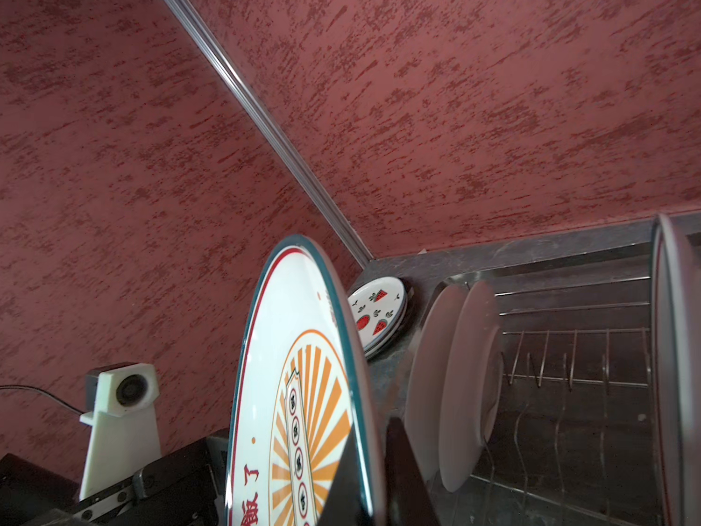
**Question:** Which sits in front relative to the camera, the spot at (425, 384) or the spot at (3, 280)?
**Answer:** The spot at (425, 384)

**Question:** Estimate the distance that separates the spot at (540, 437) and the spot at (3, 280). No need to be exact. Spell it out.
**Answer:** Eighty-three centimetres

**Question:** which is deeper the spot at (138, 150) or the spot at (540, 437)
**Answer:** The spot at (138, 150)

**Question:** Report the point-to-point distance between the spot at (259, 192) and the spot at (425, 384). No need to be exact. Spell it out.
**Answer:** Seventy centimetres

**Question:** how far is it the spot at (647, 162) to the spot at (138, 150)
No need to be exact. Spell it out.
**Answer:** Ninety centimetres

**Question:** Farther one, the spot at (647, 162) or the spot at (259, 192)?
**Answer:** The spot at (259, 192)

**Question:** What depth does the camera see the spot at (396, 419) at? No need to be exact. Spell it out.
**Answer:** Nine centimetres

